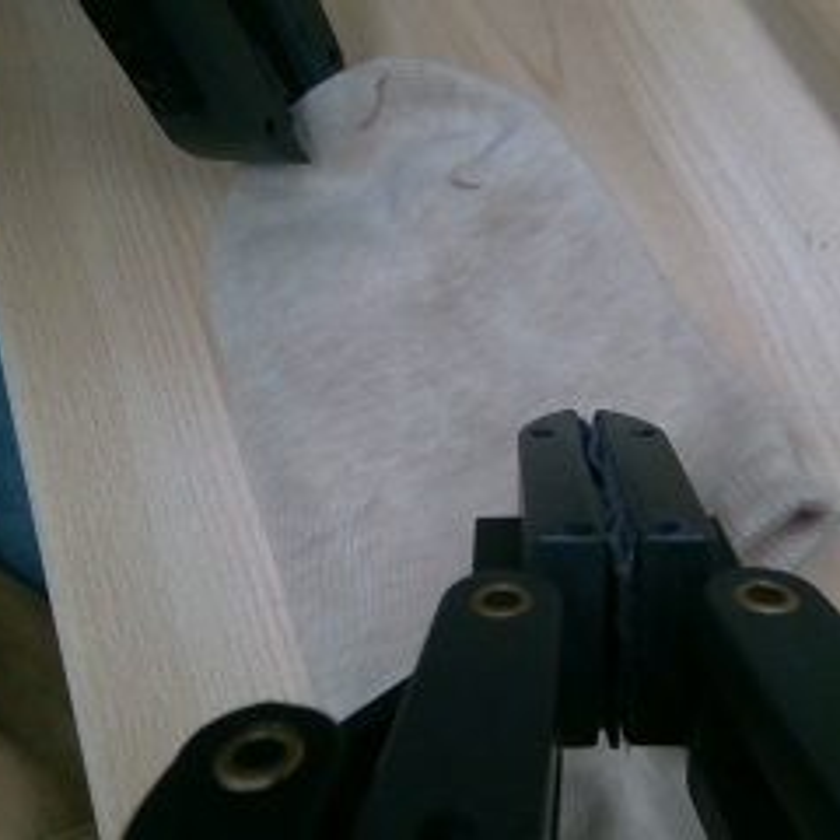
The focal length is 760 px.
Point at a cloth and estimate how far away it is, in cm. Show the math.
Position in the image: (442, 299)
Edges: (235, 428), (667, 285)
Span in the image = √((667 − 235)² + (428 − 285)²) = 455 px
True span ≈ 8.4 cm
Distance = focal length × true span ÷ span in the image = 760 × 8.4 ÷ 455 = 14.0 cm
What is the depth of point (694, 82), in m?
0.153
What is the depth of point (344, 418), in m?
0.131
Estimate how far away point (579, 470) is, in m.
0.080
